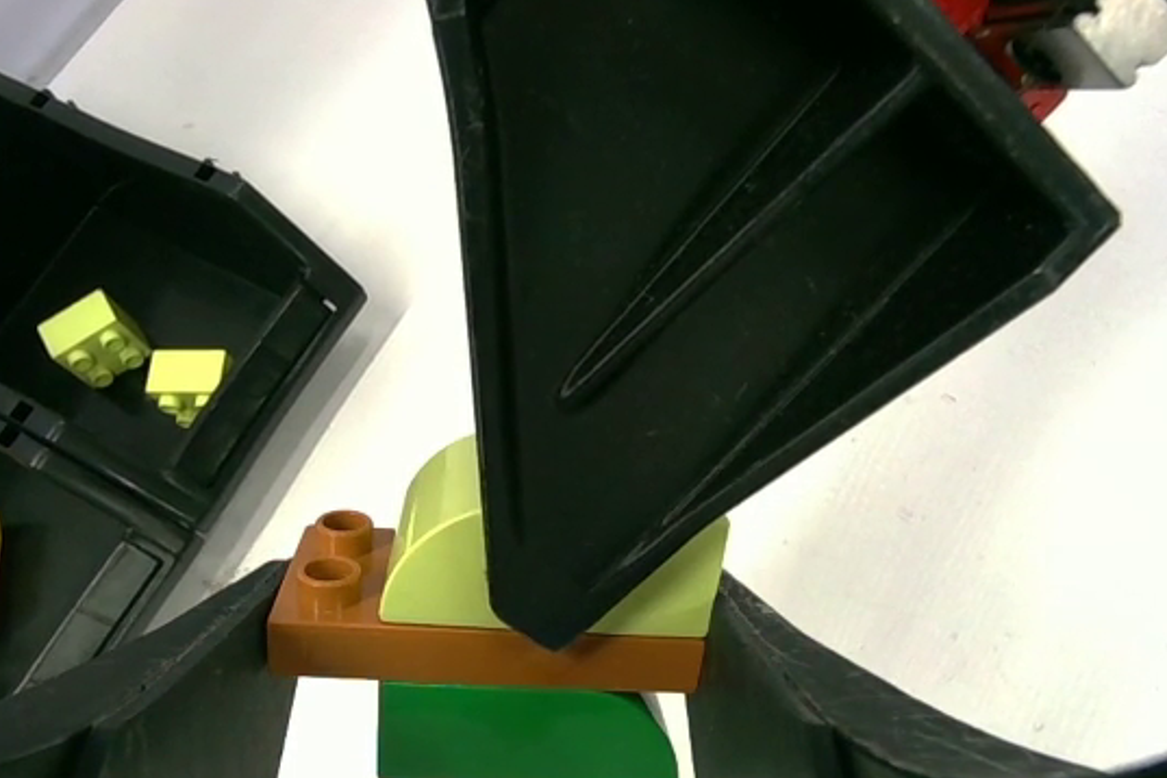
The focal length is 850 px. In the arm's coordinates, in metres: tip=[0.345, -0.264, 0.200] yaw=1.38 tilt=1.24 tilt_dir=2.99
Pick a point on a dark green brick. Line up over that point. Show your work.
Dark green brick: at (526, 737)
Going straight down, the gripper lands at: (483, 585)
Error right in the picture ≈ 0.009 m
Error up in the picture ≈ -0.027 m
Picture right, in the arm's axes = (cos(yaw), sin(yaw)) = (cos(1.38), sin(1.38)) = (0.190, 0.982)
Picture up, in the arm's axes = (-sin(yaw), cos(yaw)) = (-0.982, 0.190)
Move = error right × picture right + error up × picture up = 0.009 × (0.190, 0.982) + (-0.027) × (-0.982, 0.190) = (0.028, 0.004) m
Goal = tip + move = (0.345, -0.264) + (0.028, 0.004) = (0.373, -0.260) m
Distance to move = √(0.028² + 0.004²) = 0.028 m
Lined up already (within 0.02 m)? 0.028 ≥ 0.02, so no
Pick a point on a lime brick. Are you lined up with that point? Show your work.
Lime brick: at (427, 544)
Going straight down, the gripper lands at: (483, 585)
Error right in the picture ≈ -0.001 m
Error up in the picture ≈ -0.004 m
Picture right, in the arm's axes = (cos(yaw), sin(yaw)) = (cos(1.38), sin(1.38)) = (0.190, 0.982)
Picture up, in the arm's axes = (-sin(yaw), cos(yaw)) = (-0.982, 0.190)
Move = error right × picture right + error up × picture up = -0.001 × (0.190, 0.982) + (-0.004) × (-0.982, 0.190) = (0.004, -0.002) m
Goal = tip + move = (0.345, -0.264) + (0.004, -0.002) = (0.349, -0.266) m
Distance to move = √(0.004² + (-0.002)²) = 0.004 m
Lined up (within 0.02 m)? 0.004 < 0.02, so yes
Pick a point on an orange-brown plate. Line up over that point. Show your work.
Orange-brown plate: at (327, 607)
Going straight down, the gripper lands at: (483, 585)
Error right in the picture ≈ -0.017 m
Error up in the picture ≈ -0.010 m
Picture right, in the arm's axes = (cos(yaw), sin(yaw)) = (cos(1.38), sin(1.38)) = (0.190, 0.982)
Picture up, in the arm's axes = (-sin(yaw), cos(yaw)) = (-0.982, 0.190)
Move = error right × picture right + error up × picture up = -0.017 × (0.190, 0.982) + (-0.010) × (-0.982, 0.190) = (0.007, -0.019) m
Goal = tip + move = (0.345, -0.264) + (0.007, -0.019) = (0.352, -0.283) m
Distance to move = √(0.007² + (-0.019)²) = 0.02025 m
Lined up already (within 0.02 m)? 0.02025 ≥ 0.02, so no
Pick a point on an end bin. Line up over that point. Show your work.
End bin: at (296, 281)
Going straight down, the gripper lands at: (483, 585)
Error right in the picture ≈ -0.099 m
Error up in the picture ≈ 0.159 m
Picture right, in the arm's axes = (cos(yaw), sin(yaw)) = (cos(1.38), sin(1.38)) = (0.190, 0.982)
Picture up, in the arm's axes = (-sin(yaw), cos(yaw)) = (-0.982, 0.190)
Move = error right × picture right + error up × picture up = -0.099 × (0.190, 0.982) + 0.159 × (-0.982, 0.190) = (-0.175, -0.067) m
Goal = tip + move = (0.345, -0.264) + (-0.175, -0.067) = (0.170, -0.331) m
Distance to move = √((-0.175)² + (-0.067)²) = 0.187 m
Lined up already (within 0.02 m)? 0.187 ≥ 0.02, so no
